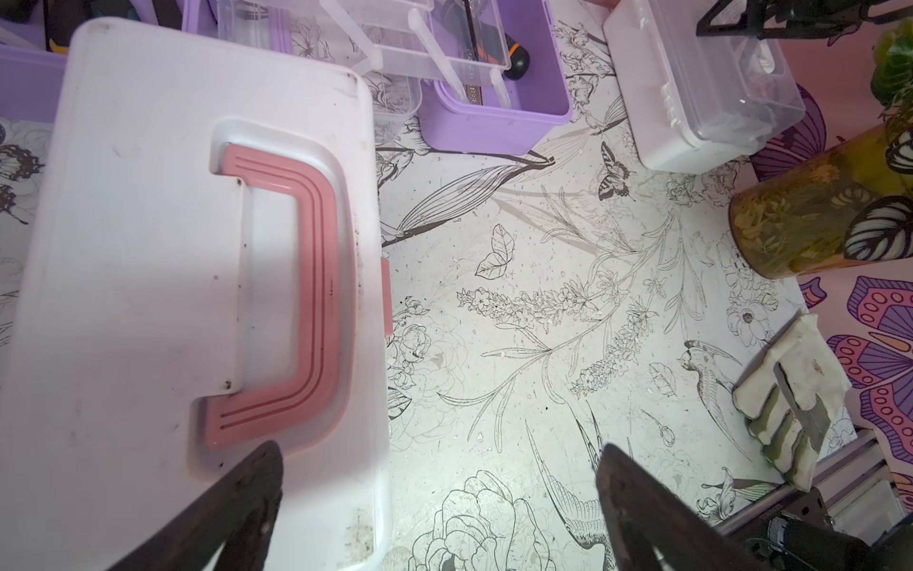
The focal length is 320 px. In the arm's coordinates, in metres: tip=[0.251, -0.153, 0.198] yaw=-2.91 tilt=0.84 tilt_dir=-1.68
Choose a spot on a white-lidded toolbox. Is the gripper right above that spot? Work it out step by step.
White-lidded toolbox: pixel (124, 198)
Going straight down, the gripper lands at: (394, 433)
Gap right in the picture ≈ -0.122 m
Gap up in the picture ≈ 0.092 m
Picture right, in the arm's axes = (cos(yaw), sin(yaw)) = (cos(-2.91), sin(-2.91)) = (-0.973, -0.230)
Picture up, in the arm's axes = (-sin(yaw), cos(yaw)) = (0.230, -0.973)
Move = gap right · picture right + gap up · picture up = -0.122 · (-0.973, -0.230) + 0.092 · (0.230, -0.973) = (0.140, -0.061) m
New position = tip + move = (0.251, -0.153) + (0.140, -0.061) = (0.391, -0.214) m
Distance to move = √(0.140² + (-0.061)²) = 0.153 m
Lined up (within 0.02 m)? 0.153 ≥ 0.02, so no
